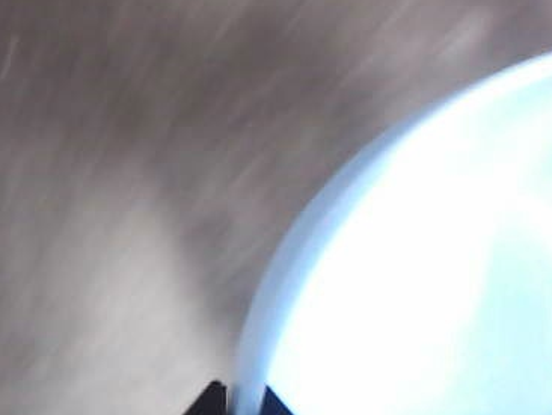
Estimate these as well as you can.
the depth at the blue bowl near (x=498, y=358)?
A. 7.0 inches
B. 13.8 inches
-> A. 7.0 inches
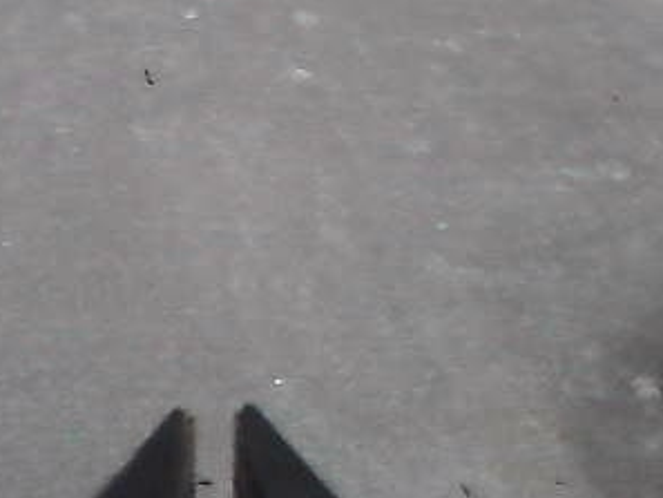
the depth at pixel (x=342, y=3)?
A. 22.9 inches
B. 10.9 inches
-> A. 22.9 inches
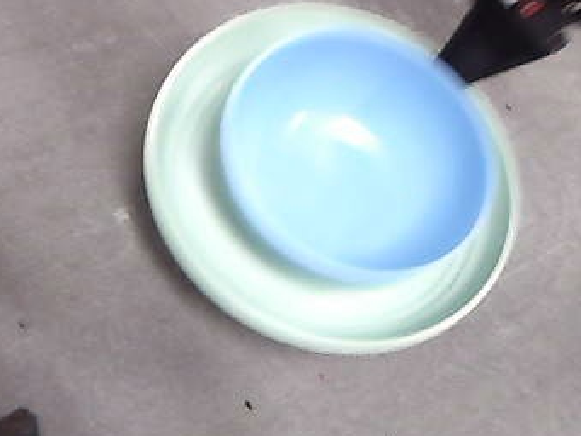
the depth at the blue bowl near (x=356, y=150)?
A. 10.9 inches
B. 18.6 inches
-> B. 18.6 inches
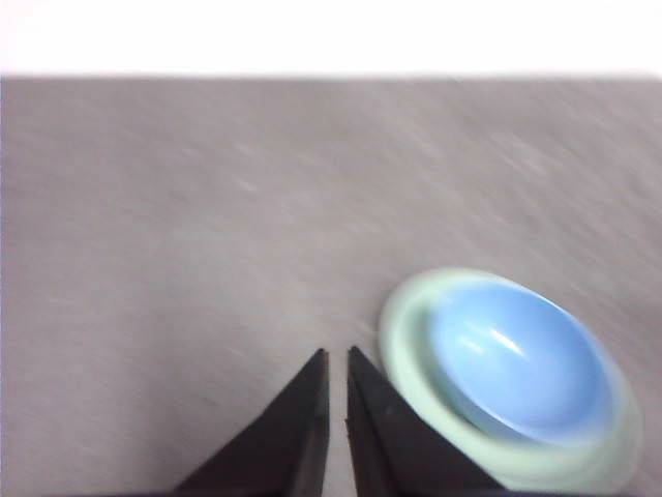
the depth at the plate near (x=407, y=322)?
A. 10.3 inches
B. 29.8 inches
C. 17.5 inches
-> C. 17.5 inches
